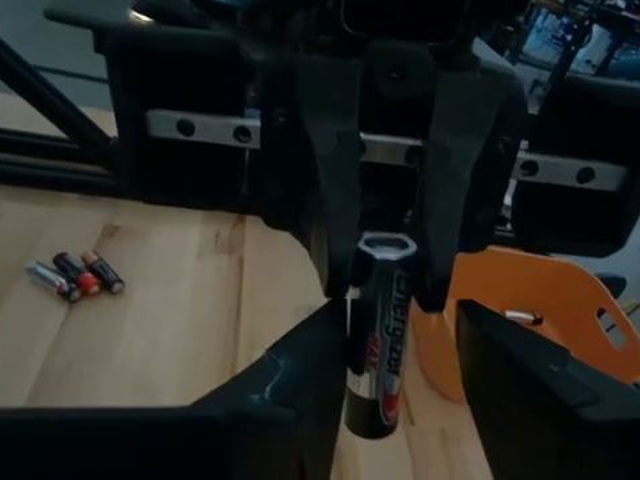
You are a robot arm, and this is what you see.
Input: gripper-frame offset to the red-and-black AA battery at <378, 384> (millimeters)?
Output: left 6 / down 7 / back 17
Input: Work out how far left or right the black-and-copper battery at <43, 274> is from the claw. (Unit: millimeters)
Output: left 270
Input: Would the black-and-copper battery at <43, 274> remain out ahead of the end effector after it moves 100 millimetres forward? (Y/N)
Output: Y
